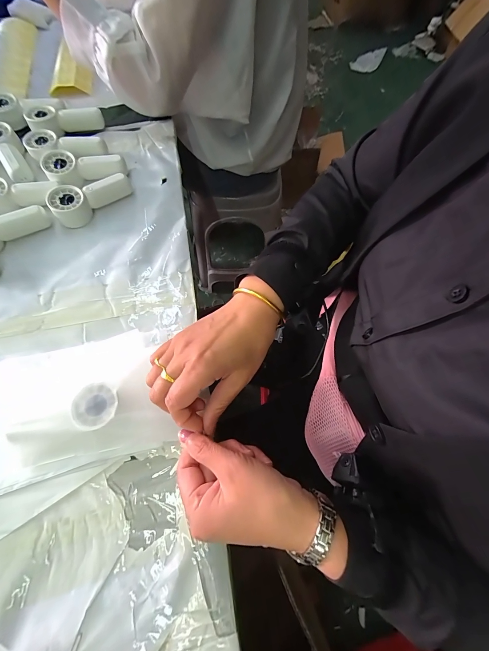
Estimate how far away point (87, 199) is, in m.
0.38
